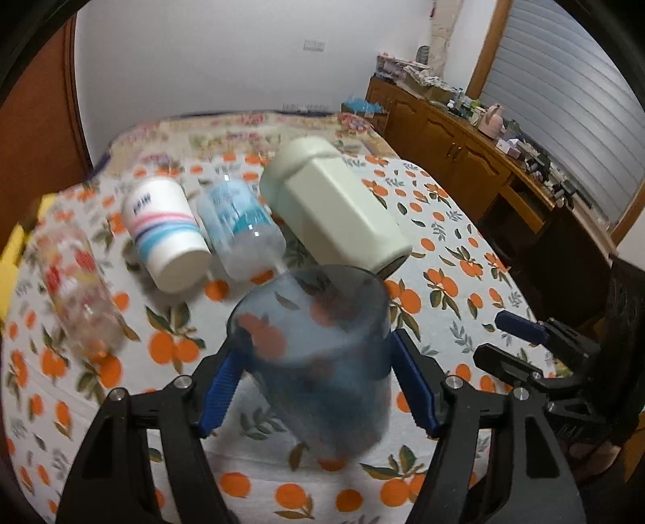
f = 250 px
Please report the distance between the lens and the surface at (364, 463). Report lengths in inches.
Estimated at 5.4 in.
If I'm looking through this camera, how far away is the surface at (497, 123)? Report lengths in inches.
I'd estimate 41.5 in.
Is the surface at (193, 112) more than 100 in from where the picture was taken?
no
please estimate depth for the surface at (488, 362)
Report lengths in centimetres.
Roughly 13.0 cm.
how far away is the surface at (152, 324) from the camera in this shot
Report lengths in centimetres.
Depth: 16.5 cm.
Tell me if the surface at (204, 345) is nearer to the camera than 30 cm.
yes
